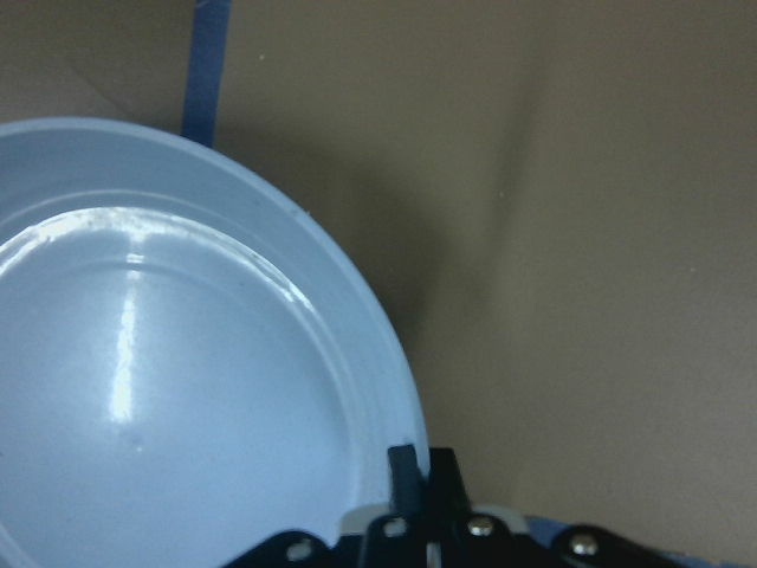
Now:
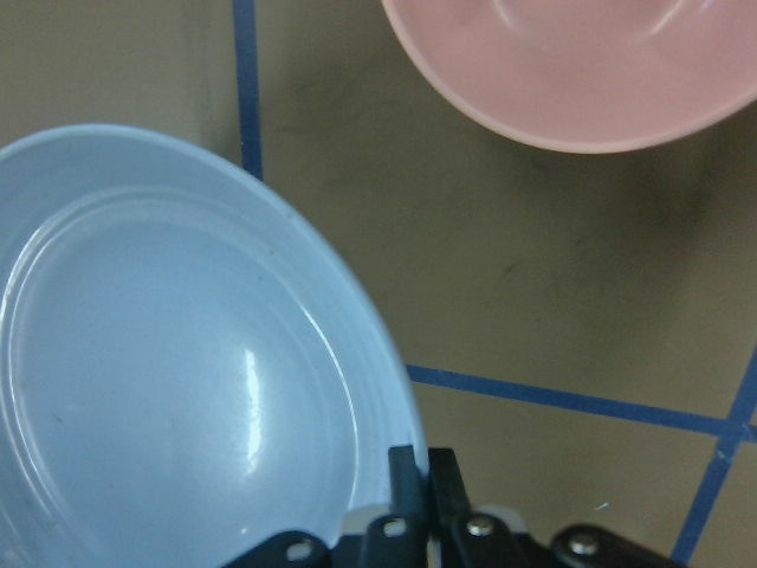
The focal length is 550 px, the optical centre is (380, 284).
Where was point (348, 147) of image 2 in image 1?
out of view
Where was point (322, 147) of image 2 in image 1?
out of view
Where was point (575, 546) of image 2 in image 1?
on the gripper
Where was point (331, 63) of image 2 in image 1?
out of view
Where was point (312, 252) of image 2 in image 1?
moved
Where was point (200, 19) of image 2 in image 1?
out of view
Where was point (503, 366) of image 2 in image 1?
out of view
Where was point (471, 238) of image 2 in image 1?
out of view
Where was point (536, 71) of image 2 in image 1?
out of view
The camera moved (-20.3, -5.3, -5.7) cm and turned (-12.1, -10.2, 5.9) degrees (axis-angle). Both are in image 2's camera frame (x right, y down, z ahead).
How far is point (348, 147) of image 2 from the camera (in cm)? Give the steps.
Same point in image 1: out of view, so can't triangulate
Depth by eye ≈ 24.6 cm
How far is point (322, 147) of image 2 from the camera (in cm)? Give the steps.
Same point in image 1: out of view, so can't triangulate
Depth by eye ≈ 24.9 cm
